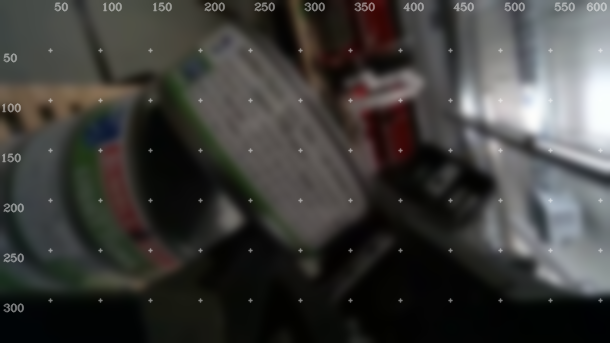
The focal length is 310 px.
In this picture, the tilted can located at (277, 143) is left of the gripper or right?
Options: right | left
left

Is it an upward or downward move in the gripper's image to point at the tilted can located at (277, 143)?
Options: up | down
up

